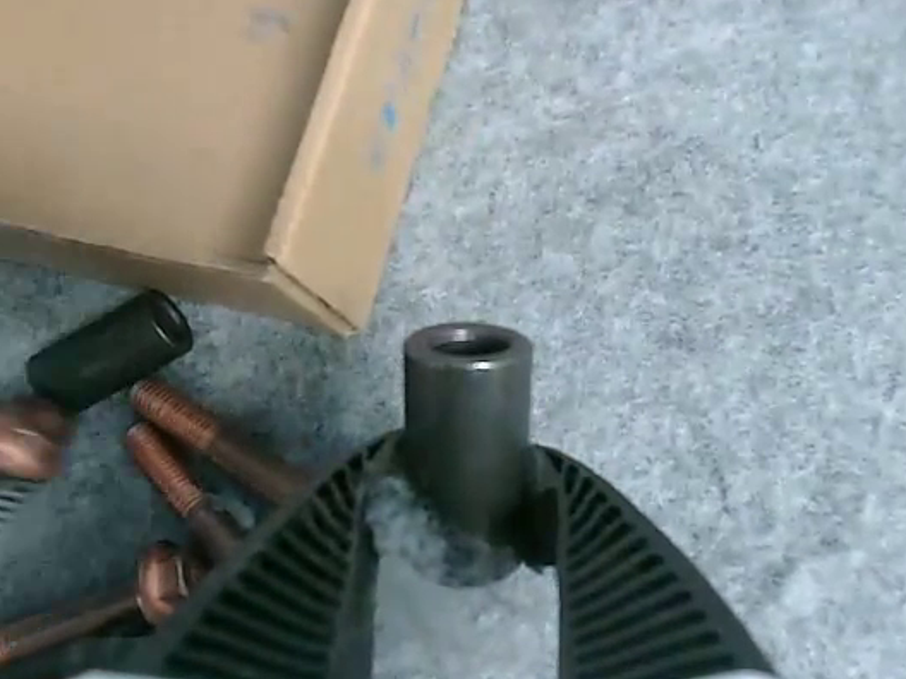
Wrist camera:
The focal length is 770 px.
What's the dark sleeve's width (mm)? Approximately 18mm.
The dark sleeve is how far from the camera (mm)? About 105mm from the camera.
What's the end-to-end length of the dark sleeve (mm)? close to 31mm
